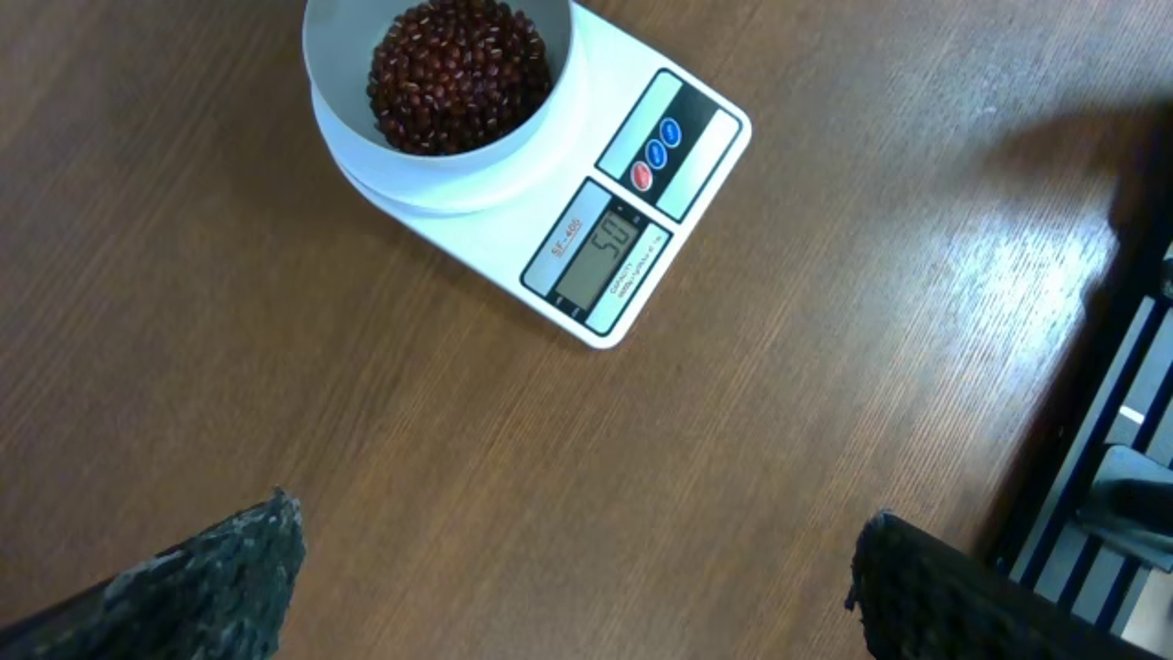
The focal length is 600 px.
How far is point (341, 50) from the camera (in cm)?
28.0
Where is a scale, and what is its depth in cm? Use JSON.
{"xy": [569, 220], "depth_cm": 31.4}
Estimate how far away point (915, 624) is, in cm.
8.3
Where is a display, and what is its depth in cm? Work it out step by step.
Position in the image: (609, 244)
Endpoints: (570, 301), (624, 221)
Apparent span = sqrt((624 - 570)^2 + (301 - 221)^2) = 97 px
Physical span ≈ 5.2 cm
Distance from the camera = focal length * physical span / apparent span = 600 * 5.2 / 97 = 32.2 cm
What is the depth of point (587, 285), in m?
0.314
